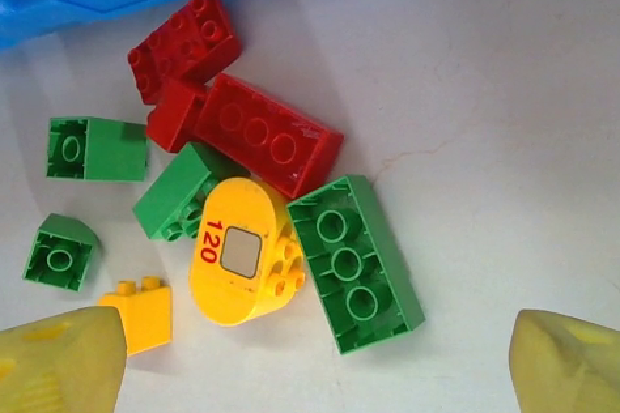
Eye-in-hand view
- Sanity check: how long is the green brick at pixel [356, 260] really in centimetres?
= 6.3
- Ignore everything else; how wide is the green brick at pixel [356, 260] in centimetres?
= 3.6
- Which is further off, the square yellow brick at pixel [147, 307] or the green brick at pixel [356, 260]?
= square yellow brick
